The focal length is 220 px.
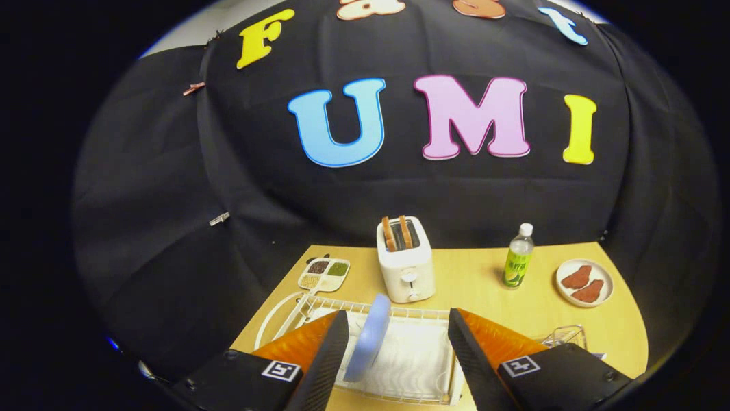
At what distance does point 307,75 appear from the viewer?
590 millimetres

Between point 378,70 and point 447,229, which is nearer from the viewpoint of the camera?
point 378,70

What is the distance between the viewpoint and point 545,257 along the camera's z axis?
51.7cm

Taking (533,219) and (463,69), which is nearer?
(463,69)

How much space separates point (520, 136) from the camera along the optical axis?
21.11 inches

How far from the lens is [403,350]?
370mm

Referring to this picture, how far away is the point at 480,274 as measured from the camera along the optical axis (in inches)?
21.37

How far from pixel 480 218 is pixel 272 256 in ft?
2.911

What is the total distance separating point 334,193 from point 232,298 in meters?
0.682

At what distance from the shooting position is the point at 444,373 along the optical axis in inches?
11.52

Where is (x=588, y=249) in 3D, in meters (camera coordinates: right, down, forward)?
(0.758, 0.157, 0.465)

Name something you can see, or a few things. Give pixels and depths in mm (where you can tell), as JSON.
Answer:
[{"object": "light wooden table", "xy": [476, 282], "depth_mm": 518}, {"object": "white wire dish rack", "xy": [428, 392]}]

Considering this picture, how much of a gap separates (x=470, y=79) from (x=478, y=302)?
706 mm

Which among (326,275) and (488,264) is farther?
(326,275)

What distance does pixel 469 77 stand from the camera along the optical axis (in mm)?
495

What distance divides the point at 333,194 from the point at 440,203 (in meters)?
0.366

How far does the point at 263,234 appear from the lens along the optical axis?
90.6 cm

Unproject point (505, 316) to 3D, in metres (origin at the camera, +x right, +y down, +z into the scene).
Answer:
(0.320, 0.297, 0.389)
